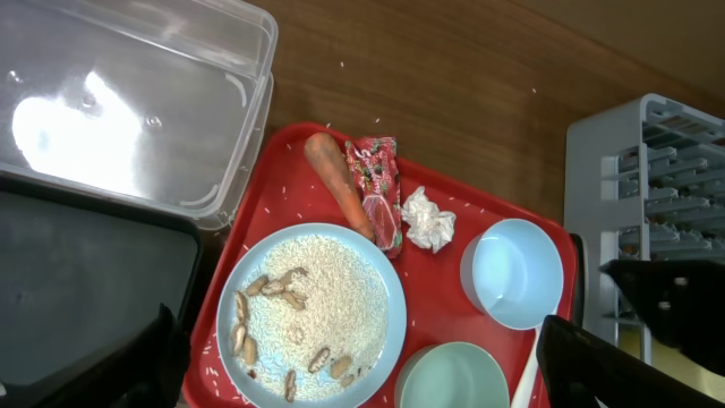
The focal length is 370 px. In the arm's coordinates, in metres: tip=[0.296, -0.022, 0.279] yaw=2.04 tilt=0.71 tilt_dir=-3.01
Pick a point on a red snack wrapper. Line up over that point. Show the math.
Red snack wrapper: at (370, 152)
Going straight down, the gripper lands at: (281, 296)
Offset right in the picture ~ 0.085 m
Offset up in the picture ~ 0.153 m
Picture right, in the arm's axes = (cos(yaw), sin(yaw)) = (cos(2.04), sin(2.04)) = (-0.452, 0.892)
Picture up, in the arm's axes = (-sin(yaw), cos(yaw)) = (-0.892, -0.452)
Move = offset right * picture right + offset up * picture up = 0.085 * (-0.452, 0.892) + 0.153 * (-0.892, -0.452) = (-0.175, 0.007) m
New position = tip + move = (0.296, -0.022) + (-0.175, 0.007) = (0.121, -0.015) m
Length of the move = sqrt((-0.175)**2 + 0.007**2) = 0.175 m
Already lined up (within 0.02 m)? 0.175 >= 0.02, so no
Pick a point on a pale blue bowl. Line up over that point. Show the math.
Pale blue bowl: at (364, 387)
Going straight down, the gripper lands at: (281, 296)
Offset right in the picture ~ 0.085 m
Offset up in the picture ~ -0.088 m
Picture right, in the arm's axes = (cos(yaw), sin(yaw)) = (cos(2.04), sin(2.04)) = (-0.452, 0.892)
Picture up, in the arm's axes = (-sin(yaw), cos(yaw)) = (-0.892, -0.452)
Move = offset right * picture right + offset up * picture up = 0.085 * (-0.452, 0.892) + (-0.088) * (-0.892, -0.452) = (0.040, 0.116) m
New position = tip + move = (0.296, -0.022) + (0.040, 0.116) = (0.336, 0.094) m
Length of the move = sqrt(0.040**2 + 0.116**2) = 0.123 m
Already lined up (within 0.02 m)? 0.123 >= 0.02, so no
